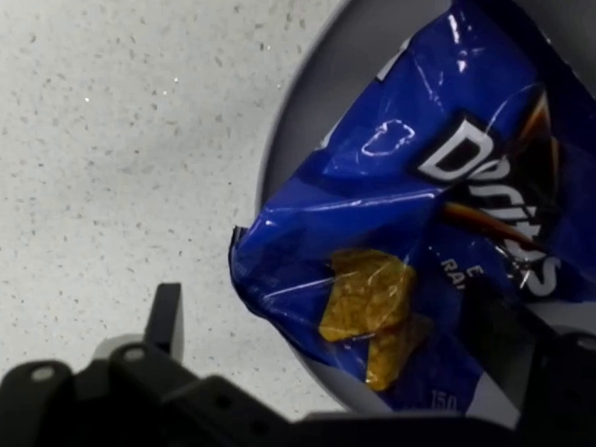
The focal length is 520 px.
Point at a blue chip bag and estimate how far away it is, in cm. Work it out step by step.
Position in the image: (474, 178)
Edge pixels: (335, 366), (583, 87)
Size in the image = sqrt((583 - 335)**2 + (366 - 87)**2) = 373 px
Physical size ~ 11.5 cm
Depth = focal length * physical size / size in the image = 520 * 11.5 / 373 = 16.0 cm
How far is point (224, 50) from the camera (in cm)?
20.0
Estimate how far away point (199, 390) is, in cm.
9.3
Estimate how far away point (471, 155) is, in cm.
14.6
